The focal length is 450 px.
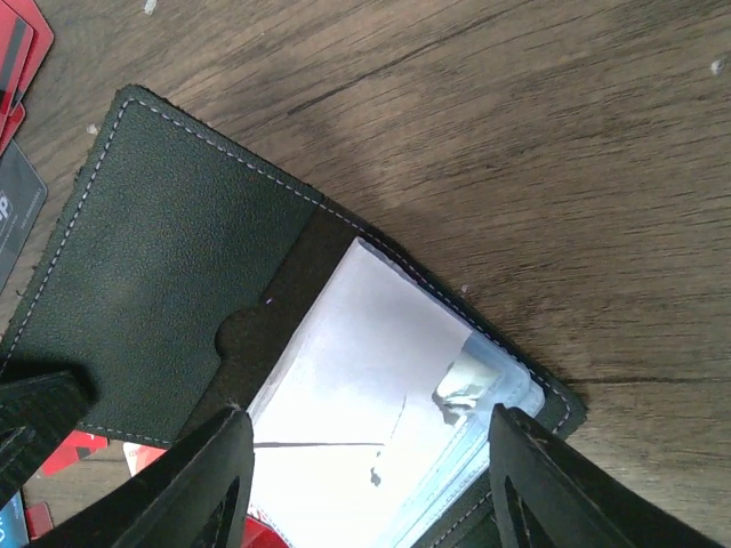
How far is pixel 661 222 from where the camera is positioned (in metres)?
0.109

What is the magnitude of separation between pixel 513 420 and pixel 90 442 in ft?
0.717

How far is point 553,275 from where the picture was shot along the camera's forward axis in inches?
4.78

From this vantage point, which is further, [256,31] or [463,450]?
[256,31]

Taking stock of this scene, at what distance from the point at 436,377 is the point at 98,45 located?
8.44 inches

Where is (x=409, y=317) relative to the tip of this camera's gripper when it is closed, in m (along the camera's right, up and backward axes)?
(0.011, 0.022, -0.026)

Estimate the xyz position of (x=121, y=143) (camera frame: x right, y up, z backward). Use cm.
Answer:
(-6.2, 3.4, -11.4)

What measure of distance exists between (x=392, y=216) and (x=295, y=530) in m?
0.107

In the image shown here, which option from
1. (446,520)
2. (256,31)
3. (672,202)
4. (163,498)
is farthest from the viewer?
(256,31)

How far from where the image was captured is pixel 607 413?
117 mm

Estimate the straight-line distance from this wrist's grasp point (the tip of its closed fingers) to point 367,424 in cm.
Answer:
3.4

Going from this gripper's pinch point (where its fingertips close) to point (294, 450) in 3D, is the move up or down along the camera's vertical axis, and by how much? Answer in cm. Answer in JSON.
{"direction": "down", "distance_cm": 2.2}

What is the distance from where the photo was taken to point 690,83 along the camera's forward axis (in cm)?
10.6

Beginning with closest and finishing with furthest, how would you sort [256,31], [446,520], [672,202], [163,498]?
[163,498]
[672,202]
[446,520]
[256,31]

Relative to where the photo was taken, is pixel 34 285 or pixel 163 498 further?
pixel 34 285

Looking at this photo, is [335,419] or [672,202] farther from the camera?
[335,419]

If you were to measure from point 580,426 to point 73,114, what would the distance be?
0.829ft

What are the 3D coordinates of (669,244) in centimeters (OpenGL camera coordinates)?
(7.6, 0.7, -10.9)

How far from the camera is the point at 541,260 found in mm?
123

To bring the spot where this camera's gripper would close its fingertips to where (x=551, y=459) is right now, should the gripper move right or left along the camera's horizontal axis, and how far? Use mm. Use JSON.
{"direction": "right", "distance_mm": 28}

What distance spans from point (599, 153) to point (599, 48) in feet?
0.089

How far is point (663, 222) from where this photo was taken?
10.9 centimetres

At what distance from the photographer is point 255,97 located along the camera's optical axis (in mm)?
165

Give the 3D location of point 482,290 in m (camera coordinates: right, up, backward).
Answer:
(0.035, -0.005, -0.130)

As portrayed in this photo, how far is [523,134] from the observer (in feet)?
0.405

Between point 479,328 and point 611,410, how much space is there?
40 mm

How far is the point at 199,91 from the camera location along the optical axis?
0.178m
